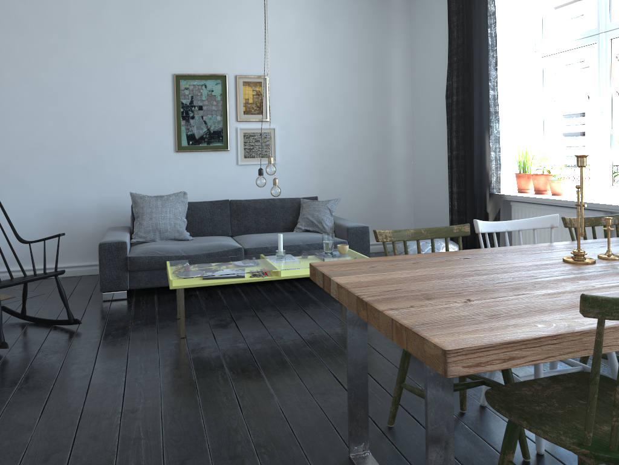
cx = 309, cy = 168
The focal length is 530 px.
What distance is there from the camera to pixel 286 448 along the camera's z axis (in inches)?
82.0

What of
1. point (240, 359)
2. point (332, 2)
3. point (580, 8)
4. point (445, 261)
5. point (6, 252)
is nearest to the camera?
point (445, 261)

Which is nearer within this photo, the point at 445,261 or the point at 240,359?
the point at 445,261

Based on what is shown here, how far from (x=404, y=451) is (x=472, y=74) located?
366 centimetres

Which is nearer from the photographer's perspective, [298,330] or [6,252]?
[298,330]

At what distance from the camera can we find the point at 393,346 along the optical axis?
316 cm

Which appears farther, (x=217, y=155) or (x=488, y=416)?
(x=217, y=155)

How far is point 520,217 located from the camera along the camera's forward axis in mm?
4566

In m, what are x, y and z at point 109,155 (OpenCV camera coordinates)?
(-2.03, -0.14, 5.38)

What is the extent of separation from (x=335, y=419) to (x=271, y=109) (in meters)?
4.00

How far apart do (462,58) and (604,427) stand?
13.6 ft

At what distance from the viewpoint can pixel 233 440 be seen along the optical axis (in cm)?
215

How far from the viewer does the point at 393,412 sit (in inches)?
87.0

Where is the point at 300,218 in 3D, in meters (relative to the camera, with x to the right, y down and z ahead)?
(-0.09, 0.50, 5.42)

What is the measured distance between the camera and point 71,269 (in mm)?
5280

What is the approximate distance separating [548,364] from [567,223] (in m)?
0.86

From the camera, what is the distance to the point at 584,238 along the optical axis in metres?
2.59

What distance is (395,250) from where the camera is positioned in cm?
226

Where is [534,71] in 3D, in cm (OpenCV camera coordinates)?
(211, -91, 500)

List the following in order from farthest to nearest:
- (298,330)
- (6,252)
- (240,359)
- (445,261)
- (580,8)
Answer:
(6,252)
(580,8)
(298,330)
(240,359)
(445,261)

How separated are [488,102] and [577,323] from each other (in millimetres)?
3654

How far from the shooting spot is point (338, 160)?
610 centimetres

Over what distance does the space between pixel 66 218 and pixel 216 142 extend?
65.6 inches
